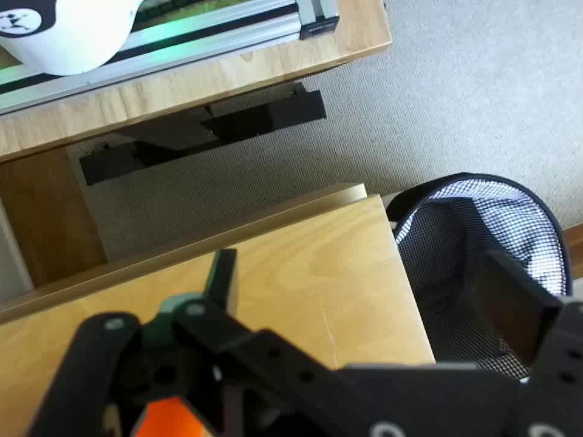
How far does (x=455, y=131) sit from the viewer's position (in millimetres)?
1224

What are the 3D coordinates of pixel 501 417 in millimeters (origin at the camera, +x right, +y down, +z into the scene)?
(38, 36, 83)

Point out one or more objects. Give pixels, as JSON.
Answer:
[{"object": "orange cup", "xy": [170, 420]}, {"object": "mesh bin", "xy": [480, 266]}]

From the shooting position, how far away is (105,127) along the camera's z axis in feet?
1.578

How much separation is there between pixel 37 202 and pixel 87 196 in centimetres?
15.0

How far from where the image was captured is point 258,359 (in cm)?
8.8

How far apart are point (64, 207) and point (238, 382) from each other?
129.9 cm

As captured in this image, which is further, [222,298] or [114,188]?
[114,188]

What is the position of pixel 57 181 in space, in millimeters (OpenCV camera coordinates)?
(-653, -104, 1219)

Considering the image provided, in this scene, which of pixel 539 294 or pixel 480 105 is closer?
pixel 539 294

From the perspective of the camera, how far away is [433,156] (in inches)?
48.29

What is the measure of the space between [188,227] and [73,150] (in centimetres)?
38.4

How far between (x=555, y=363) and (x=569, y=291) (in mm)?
872

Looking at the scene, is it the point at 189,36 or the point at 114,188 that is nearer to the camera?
the point at 189,36

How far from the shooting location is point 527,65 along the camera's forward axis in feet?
3.997

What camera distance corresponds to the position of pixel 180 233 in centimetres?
122.5

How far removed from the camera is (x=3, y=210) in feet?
4.024

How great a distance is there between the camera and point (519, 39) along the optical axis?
1.212 metres
